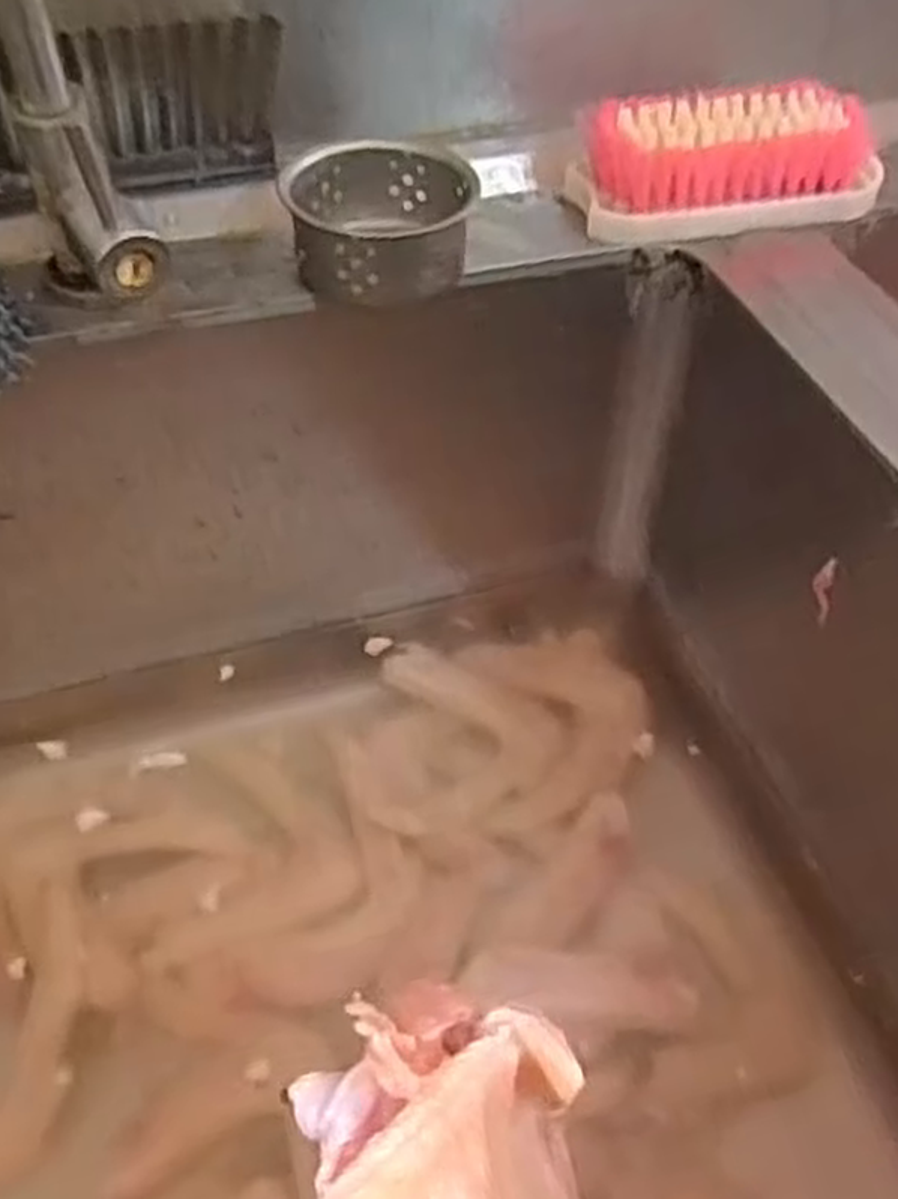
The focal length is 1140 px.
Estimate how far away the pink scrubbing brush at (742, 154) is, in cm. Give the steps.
Opposite edges: (565, 181), (877, 148)
True span parallel to the image plane ≈ 13.5 cm
Apparent span = √((877 - 565)² + (181 - 148)²) = 314 px
Distance = focal length × true span / apparent span = 1140 × 13.5 / 314 = 49.0 cm
